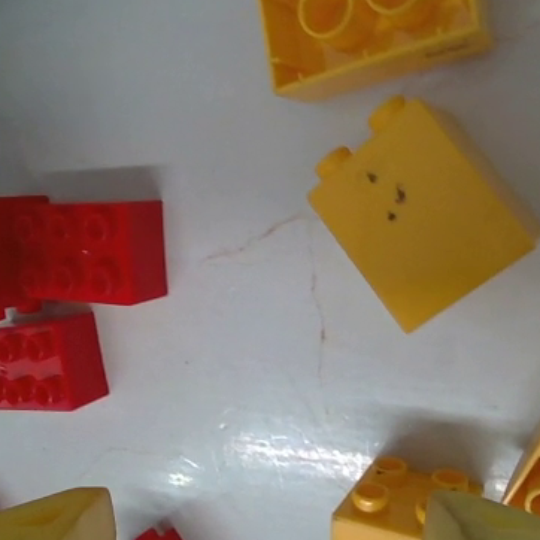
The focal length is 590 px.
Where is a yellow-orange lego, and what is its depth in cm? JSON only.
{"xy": [355, 18], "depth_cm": 12.9}
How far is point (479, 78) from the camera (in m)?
0.138
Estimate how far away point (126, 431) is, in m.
0.218
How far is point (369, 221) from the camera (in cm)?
12.6
